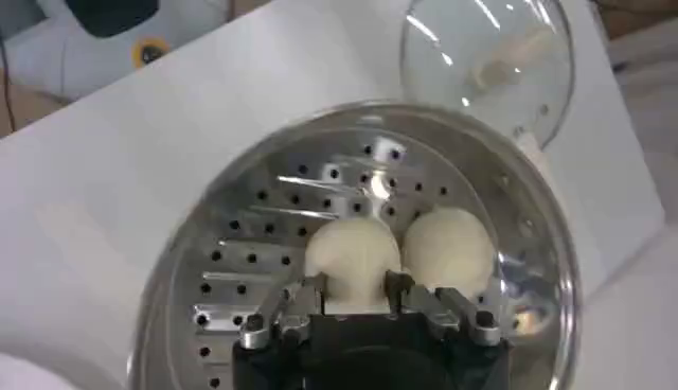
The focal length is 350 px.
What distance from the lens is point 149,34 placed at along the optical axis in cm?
75.7

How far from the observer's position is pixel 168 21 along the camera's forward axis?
779mm

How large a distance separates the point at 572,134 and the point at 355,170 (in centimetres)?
44.1

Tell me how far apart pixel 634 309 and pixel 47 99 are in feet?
4.050

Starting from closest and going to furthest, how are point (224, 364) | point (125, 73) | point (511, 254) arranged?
point (224, 364)
point (511, 254)
point (125, 73)

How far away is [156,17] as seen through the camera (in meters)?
0.775

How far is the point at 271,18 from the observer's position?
39.3cm

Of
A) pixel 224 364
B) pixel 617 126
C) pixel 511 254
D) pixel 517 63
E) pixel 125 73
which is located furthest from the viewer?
pixel 125 73

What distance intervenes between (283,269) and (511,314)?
0.645ft

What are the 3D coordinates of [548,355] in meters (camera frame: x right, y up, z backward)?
(0.160, -0.120, -0.263)

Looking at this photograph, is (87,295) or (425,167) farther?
(87,295)

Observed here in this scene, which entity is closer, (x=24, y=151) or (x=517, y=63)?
(x=24, y=151)

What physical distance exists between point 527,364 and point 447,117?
0.702ft

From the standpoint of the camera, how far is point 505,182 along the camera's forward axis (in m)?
0.257

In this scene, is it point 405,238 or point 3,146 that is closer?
point 405,238

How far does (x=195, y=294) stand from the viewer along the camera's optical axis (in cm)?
23.3

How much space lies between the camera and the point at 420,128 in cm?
25.3

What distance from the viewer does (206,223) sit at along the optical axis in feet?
0.753

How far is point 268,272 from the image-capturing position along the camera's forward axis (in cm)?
25.1

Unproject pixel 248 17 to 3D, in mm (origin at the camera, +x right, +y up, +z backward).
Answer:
(-105, 205, -385)

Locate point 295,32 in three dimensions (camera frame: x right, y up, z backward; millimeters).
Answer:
(-54, 195, -401)

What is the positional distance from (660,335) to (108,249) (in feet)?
2.239

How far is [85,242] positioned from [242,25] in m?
0.281
